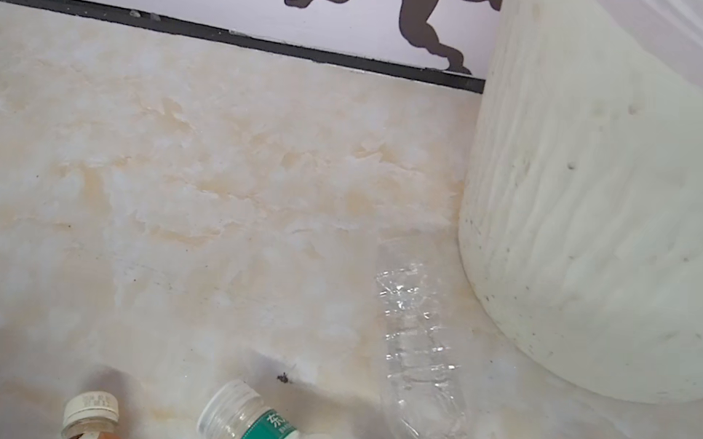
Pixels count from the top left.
Could you estimate how far the bin at x=691, y=218 is from the camera? 181 mm
Figure out the depth difference between the spot at pixel x=181, y=380 and the closer spot at pixel x=569, y=37 139 mm
How much distance lies between the bin at x=691, y=218 and the spot at pixel x=181, y=380, point to point? 296 mm
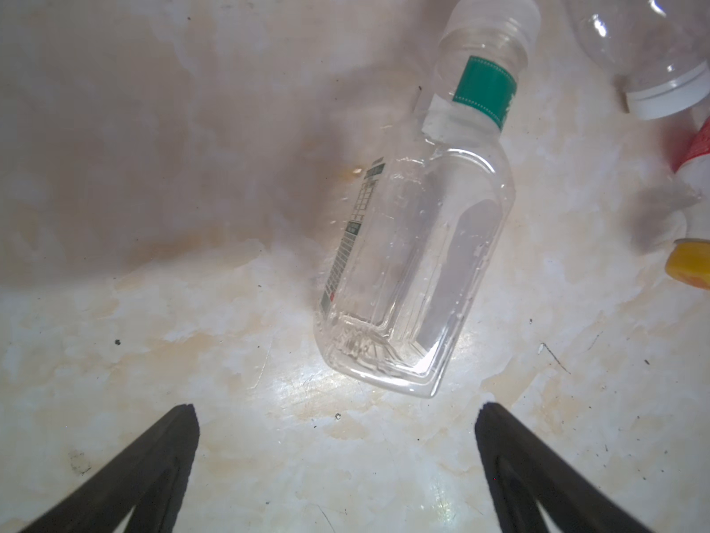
Could you estimate how far the floor at x=88, y=231 is from the camera? 137 mm
Figure out the depth difference between the spot at pixel x=447, y=408 and the closer spot at pixel x=473, y=95 82 mm
How much distance lies between the spot at pixel x=333, y=42 and the floor at x=88, y=231, point to point? 152 mm
